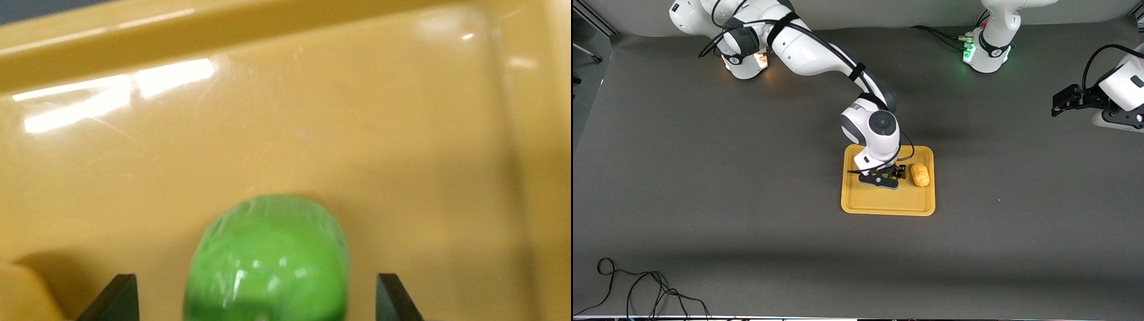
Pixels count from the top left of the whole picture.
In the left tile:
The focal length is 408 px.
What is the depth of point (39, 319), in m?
0.185
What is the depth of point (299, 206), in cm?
18.4
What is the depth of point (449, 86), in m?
0.201
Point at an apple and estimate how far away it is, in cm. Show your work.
Position in the image: (267, 285)
Edges: (186, 287), (346, 298)
Size in the image = sqrt((346 - 186)^2 + (298 - 287)^2) = 160 px
Physical size ≈ 6.2 cm
Depth = focal length * physical size / size in the image = 408 * 6.2 / 160 = 15.8 cm
